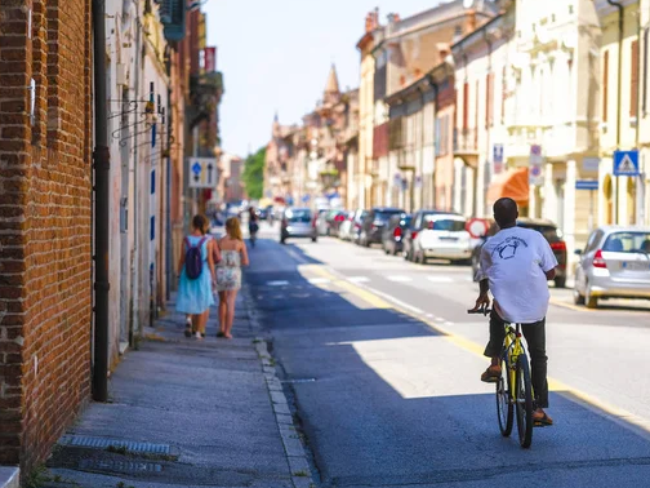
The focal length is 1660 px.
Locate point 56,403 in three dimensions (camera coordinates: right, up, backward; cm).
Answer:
(-168, -100, -1035)

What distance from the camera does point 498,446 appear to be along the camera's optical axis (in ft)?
37.8

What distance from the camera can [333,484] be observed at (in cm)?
1034

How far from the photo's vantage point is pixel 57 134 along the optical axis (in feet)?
33.8

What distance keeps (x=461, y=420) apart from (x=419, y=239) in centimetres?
3774

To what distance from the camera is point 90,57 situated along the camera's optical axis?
12.6m

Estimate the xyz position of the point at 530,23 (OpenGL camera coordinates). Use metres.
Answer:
(6.95, 7.43, -55.91)

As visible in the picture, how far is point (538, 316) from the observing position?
447 inches

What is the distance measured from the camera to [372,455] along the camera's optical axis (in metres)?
11.5

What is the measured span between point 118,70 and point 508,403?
243 inches

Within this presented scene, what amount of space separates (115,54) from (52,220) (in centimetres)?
579

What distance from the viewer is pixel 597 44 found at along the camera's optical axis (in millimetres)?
47295

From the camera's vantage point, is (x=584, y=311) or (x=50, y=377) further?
(x=584, y=311)

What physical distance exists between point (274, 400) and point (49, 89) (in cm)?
531

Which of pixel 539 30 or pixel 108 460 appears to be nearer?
pixel 108 460

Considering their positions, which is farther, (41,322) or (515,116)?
(515,116)

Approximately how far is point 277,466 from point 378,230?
192ft

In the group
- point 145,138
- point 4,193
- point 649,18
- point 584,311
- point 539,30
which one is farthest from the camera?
point 539,30

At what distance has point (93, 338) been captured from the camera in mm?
13502

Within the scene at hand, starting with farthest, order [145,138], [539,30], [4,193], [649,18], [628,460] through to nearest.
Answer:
[539,30]
[649,18]
[145,138]
[628,460]
[4,193]

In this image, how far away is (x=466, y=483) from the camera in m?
10.1

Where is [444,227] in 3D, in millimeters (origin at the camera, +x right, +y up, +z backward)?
(3617, 489, -50217)

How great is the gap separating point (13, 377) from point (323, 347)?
40.9ft
